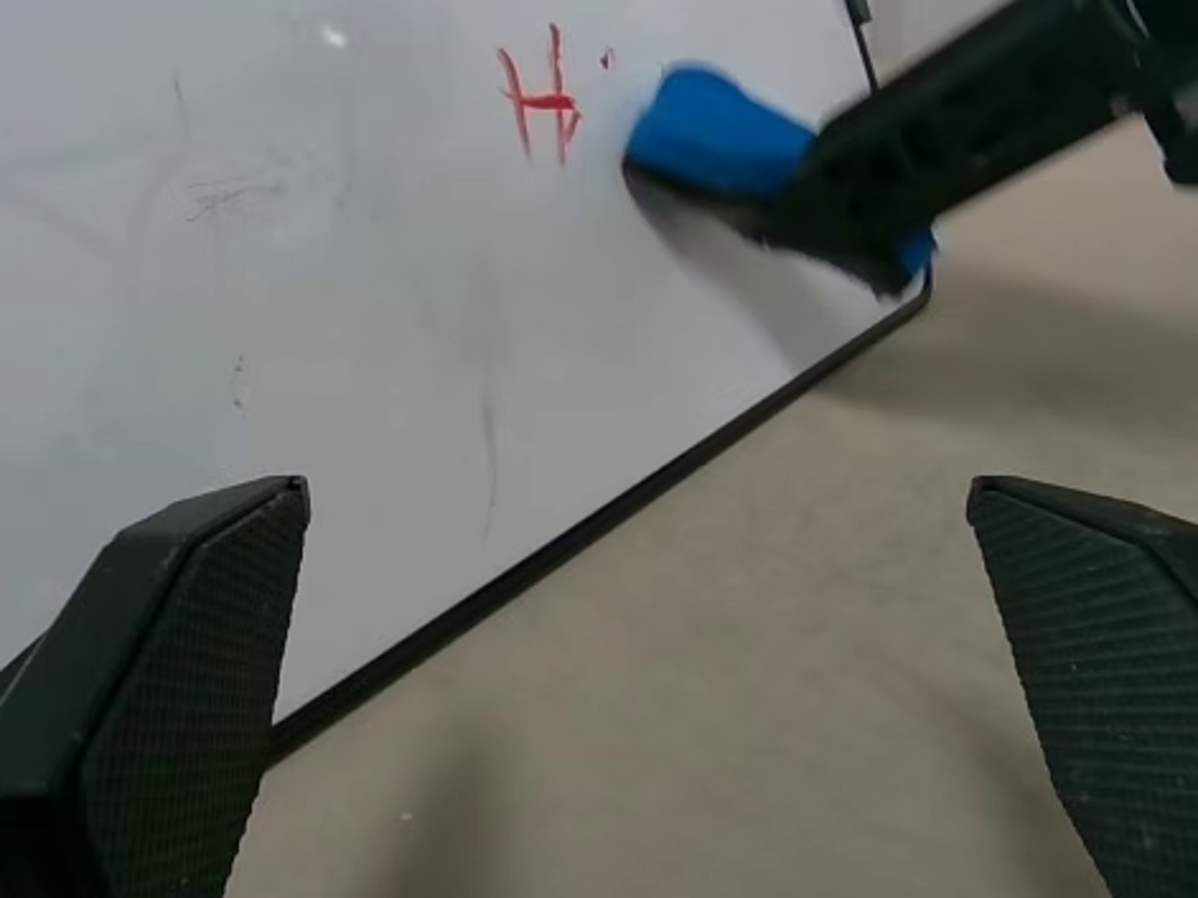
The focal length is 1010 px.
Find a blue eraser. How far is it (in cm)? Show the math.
Location: (713, 138)
Edge pixels: (650, 105), (784, 184)
Size in the image = √((784 − 650)² + (184 − 105)²) = 156 px
True size ≈ 3.4 cm
Depth = focal length × true size / size in the image = 1010 × 3.4 / 156 = 22.0 cm
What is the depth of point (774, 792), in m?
0.141
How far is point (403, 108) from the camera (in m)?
0.179
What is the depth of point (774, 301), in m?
0.250
